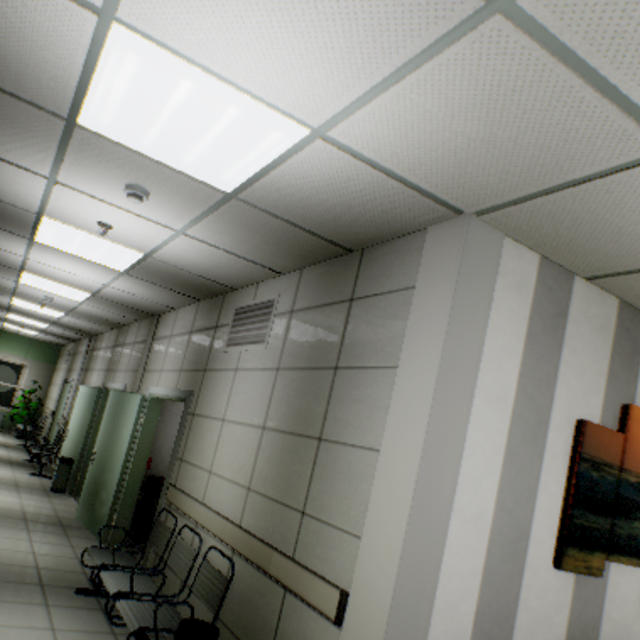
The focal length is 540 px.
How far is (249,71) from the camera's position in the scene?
2.27 meters

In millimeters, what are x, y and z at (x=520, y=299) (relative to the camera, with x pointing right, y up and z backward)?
(1130, 100, -3301)

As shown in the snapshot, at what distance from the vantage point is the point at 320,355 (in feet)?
12.7

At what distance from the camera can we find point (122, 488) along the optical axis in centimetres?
680

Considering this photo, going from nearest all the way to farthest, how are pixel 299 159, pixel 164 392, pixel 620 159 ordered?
pixel 620 159, pixel 299 159, pixel 164 392

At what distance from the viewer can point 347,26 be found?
6.44 ft

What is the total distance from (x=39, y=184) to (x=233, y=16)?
103 inches

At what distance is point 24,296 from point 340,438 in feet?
26.1

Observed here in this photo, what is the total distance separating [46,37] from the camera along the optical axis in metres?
2.29

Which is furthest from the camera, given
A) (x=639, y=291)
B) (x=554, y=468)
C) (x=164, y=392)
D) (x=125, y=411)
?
(x=125, y=411)

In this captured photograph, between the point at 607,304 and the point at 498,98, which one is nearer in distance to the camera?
the point at 498,98

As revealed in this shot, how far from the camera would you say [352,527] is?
3.01 meters

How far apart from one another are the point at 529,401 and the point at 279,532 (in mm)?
1790

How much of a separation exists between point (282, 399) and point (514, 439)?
1.67 metres

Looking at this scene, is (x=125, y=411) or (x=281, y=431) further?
(x=125, y=411)

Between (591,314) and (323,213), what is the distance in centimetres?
181

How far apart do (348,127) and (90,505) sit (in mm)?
6912

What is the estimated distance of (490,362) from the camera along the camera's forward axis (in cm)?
313

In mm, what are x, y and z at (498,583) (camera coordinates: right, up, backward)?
(976, -1472, -3041)

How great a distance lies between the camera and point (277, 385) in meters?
4.25

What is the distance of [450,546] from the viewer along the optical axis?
9.40 feet

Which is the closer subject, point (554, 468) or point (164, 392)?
point (554, 468)

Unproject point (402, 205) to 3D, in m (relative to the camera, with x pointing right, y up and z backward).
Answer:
(0.43, 0.62, -3.12)
